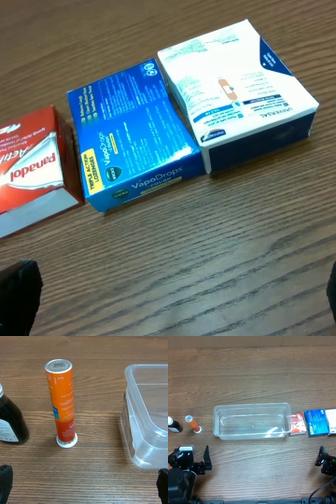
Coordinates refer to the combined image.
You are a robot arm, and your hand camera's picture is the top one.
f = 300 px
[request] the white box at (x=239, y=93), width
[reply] 7.8 cm
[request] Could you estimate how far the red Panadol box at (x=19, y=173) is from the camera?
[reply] 22.1 cm
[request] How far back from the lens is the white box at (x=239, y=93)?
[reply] 20.4 cm
